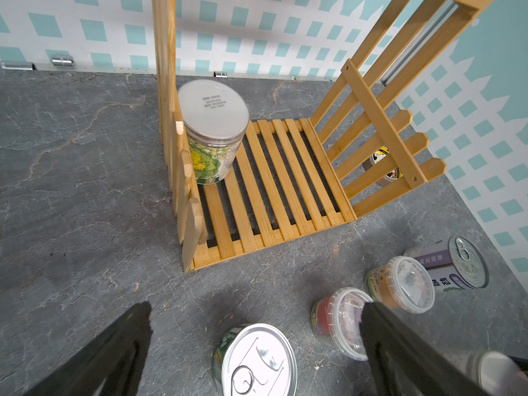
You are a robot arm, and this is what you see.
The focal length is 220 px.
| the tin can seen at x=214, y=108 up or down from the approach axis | Up. |
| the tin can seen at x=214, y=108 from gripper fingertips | 0.215 m. |
